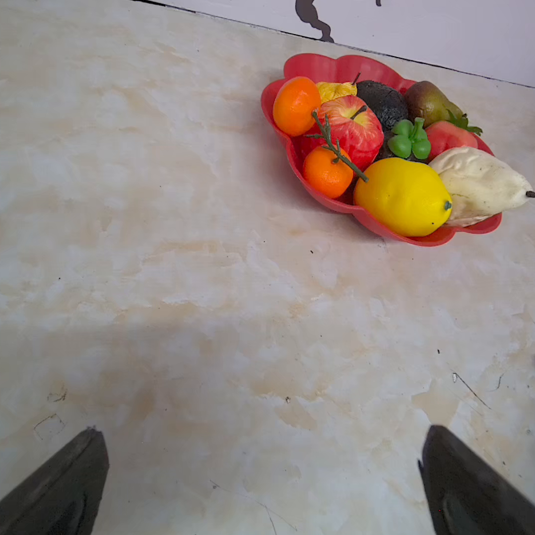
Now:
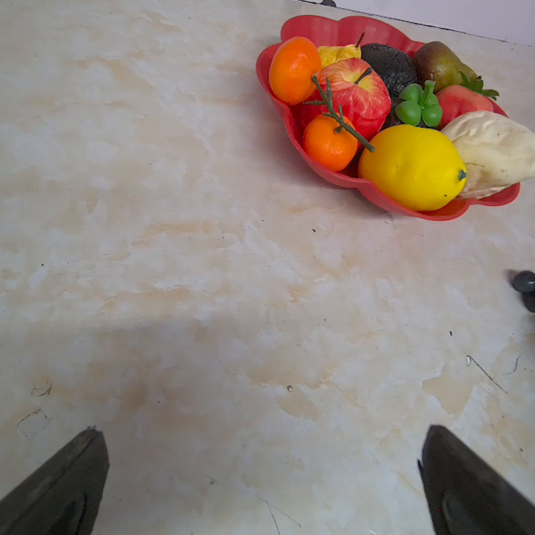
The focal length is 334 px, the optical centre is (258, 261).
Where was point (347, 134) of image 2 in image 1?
[343, 165]
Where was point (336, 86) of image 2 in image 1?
[333, 120]
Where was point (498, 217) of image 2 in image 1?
[483, 243]
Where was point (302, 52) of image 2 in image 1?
[304, 91]
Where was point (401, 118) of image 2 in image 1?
[393, 151]
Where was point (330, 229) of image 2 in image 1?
[327, 251]
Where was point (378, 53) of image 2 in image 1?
[372, 90]
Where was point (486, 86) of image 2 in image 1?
[471, 122]
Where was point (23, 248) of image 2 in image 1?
[42, 262]
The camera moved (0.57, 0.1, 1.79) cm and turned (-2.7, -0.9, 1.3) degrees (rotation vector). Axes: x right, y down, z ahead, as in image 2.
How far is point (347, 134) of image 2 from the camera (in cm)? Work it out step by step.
In image 1: (343, 165)
Lens distortion: small, but non-square pixels can throw off triangulation
Depth ≈ 25.0 cm
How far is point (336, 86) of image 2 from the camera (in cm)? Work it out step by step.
In image 1: (333, 120)
Lens distortion: small, but non-square pixels can throw off triangulation
Depth ≈ 26.3 cm
